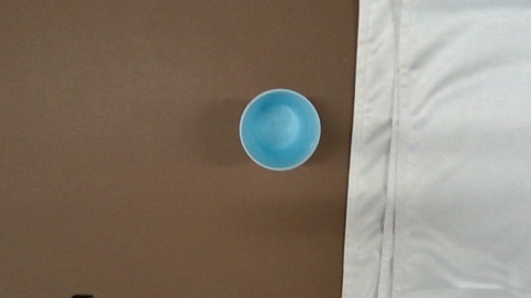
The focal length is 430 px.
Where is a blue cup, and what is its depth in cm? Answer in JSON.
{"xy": [280, 124], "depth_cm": 48.2}
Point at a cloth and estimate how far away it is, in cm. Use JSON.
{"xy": [471, 252], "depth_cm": 49.3}
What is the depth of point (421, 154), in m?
0.483
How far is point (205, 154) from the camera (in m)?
0.492
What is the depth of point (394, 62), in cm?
47.5
